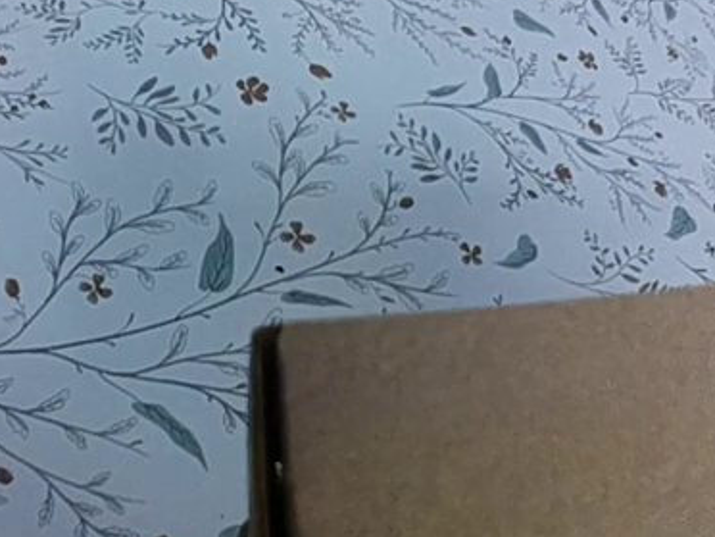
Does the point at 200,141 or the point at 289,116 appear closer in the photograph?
the point at 200,141

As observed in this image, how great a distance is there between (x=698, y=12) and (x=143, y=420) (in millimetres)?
556

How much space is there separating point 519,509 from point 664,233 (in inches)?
13.79

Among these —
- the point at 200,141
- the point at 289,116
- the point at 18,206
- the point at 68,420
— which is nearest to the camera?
the point at 68,420

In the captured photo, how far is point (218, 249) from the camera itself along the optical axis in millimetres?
263

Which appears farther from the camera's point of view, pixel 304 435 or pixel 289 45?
pixel 289 45

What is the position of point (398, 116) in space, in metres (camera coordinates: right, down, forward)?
(0.021, -0.077, 0.326)

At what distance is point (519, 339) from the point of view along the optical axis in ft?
0.21

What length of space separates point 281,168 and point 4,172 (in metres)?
0.12

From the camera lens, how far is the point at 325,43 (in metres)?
0.33

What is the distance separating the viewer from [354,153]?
0.31m

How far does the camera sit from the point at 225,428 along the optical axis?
0.23 meters

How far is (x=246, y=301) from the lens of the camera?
0.26 m

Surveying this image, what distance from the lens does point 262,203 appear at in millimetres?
278

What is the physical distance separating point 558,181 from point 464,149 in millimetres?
59

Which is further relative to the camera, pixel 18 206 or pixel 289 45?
pixel 289 45

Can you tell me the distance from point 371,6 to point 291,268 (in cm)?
17.6

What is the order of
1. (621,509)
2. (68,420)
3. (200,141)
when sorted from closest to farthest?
(621,509), (68,420), (200,141)

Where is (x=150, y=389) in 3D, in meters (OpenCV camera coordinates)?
(-0.075, 0.045, 0.230)

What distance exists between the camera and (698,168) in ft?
1.31

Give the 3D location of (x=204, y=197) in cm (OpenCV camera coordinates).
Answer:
(-6.5, -3.0, 27.1)

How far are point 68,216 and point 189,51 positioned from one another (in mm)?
107

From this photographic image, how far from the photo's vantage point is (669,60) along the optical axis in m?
0.45
